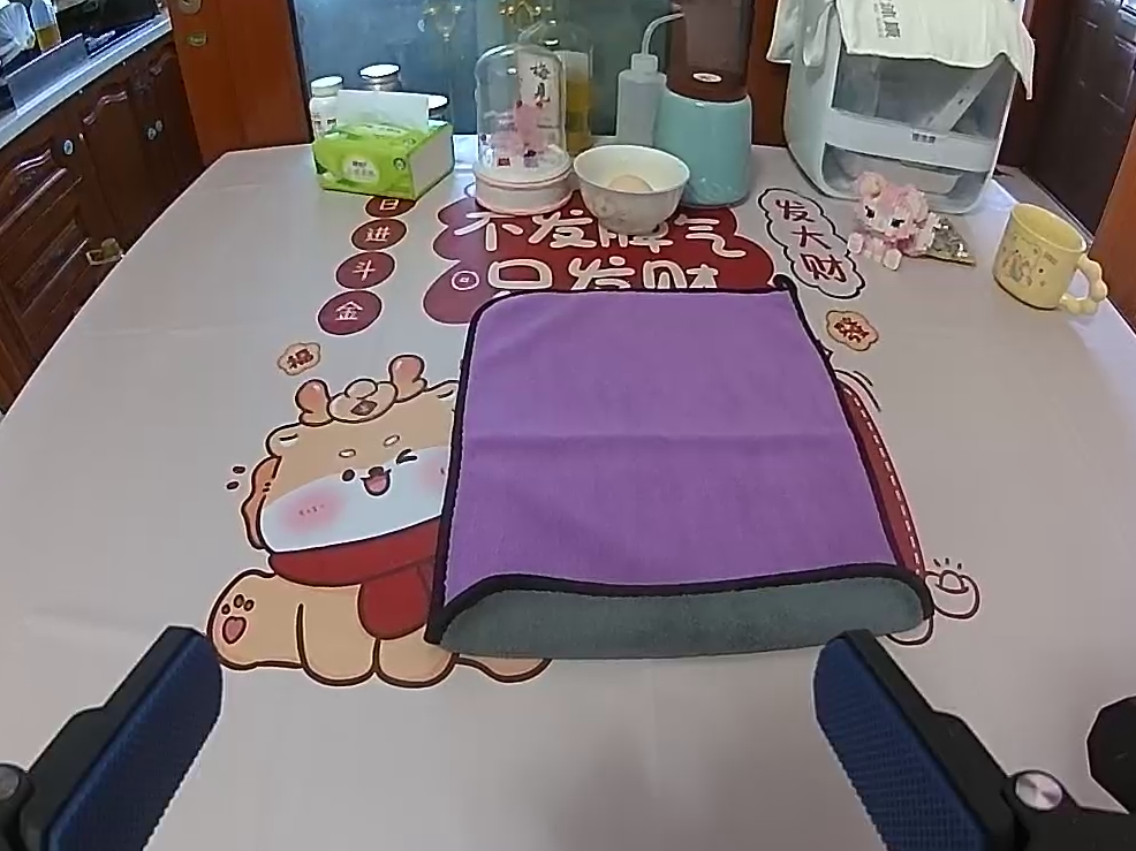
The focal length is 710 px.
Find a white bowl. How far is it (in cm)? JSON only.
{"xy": [631, 187], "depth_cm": 66.2}
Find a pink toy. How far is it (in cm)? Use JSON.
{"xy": [894, 213], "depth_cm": 60.3}
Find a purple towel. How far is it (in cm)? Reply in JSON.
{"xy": [658, 468], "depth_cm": 45.6}
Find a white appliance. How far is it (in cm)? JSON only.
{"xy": [907, 57], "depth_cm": 56.6}
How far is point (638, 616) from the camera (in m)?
0.371
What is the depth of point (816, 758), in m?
0.318
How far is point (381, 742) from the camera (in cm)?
33.8
